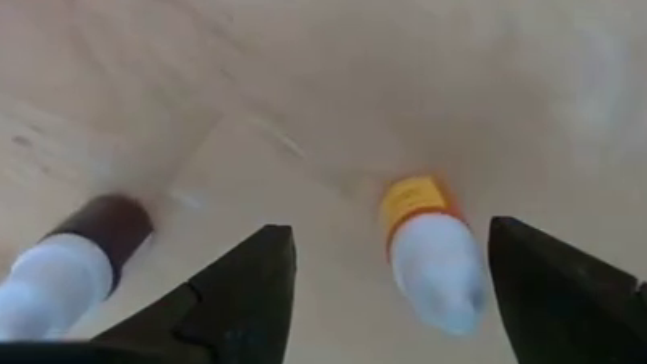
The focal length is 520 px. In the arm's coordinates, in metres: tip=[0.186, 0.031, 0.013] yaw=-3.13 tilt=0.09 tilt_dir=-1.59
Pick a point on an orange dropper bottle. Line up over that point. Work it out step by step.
Orange dropper bottle: at (430, 256)
Spot straight below the gripper: (394, 235)
Error right in the image ≈ 0.006 m
Error up in the image ≈ 0.000 m
Image right, in the arm's axes = (cos(yaw), sin(yaw)) = (cos(-3.13), sin(-3.13)) = (-1.000, -0.012)
Image up, in the arm's axes = (-sin(yaw), cos(yaw)) = (0.012, -1.000)
Move = error right × image right + error up × image up = 0.006 × (-1.000, -0.012) + 0.000 × (0.012, -1.000) = (-0.006, 0.000) m
New position = tip + move = (0.186, 0.031) + (-0.006, 0.000) = (0.180, 0.031) m
Distance to move = √((-0.006)² + 0.000²) = 0.006 m
Lined up before the move (within 0.02 m)? 0.006 < 0.02, so yes
